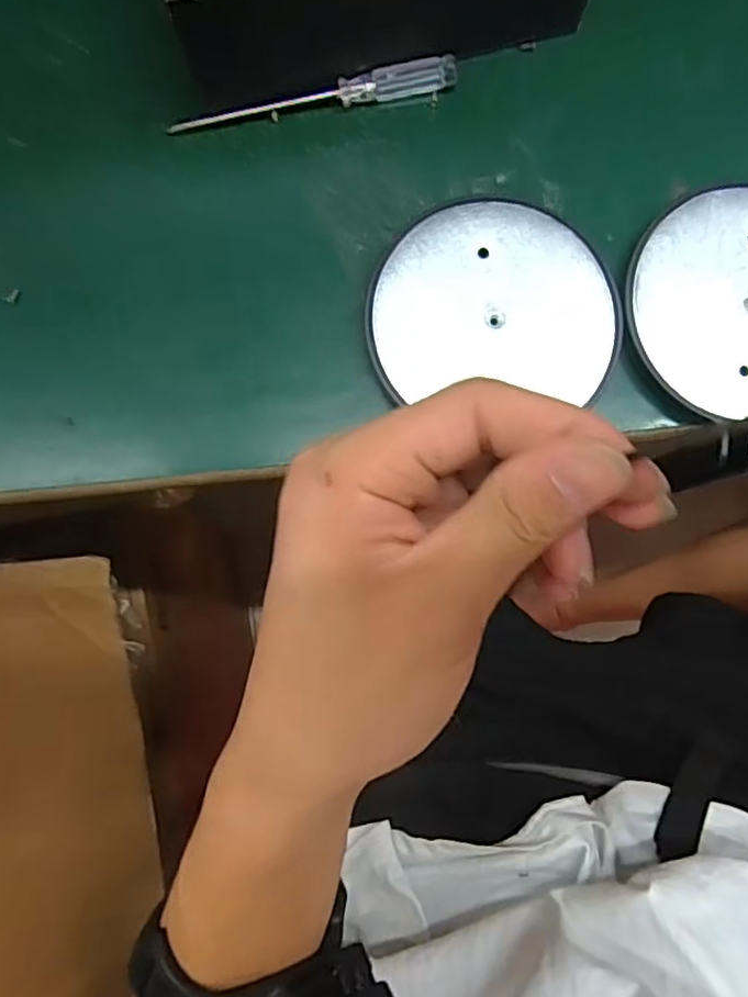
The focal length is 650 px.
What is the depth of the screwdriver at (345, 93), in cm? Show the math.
Edges: (168, 128), (454, 84)
Actual size parallel to the image plane: about 11.5 cm
Size in pixels = sqrt((454 - 168)^2 + (128 - 84)^2) = 289 px
Distance = focal length * actual size / size in pixels = 650 * 11.5 / 289 = 25.9 cm
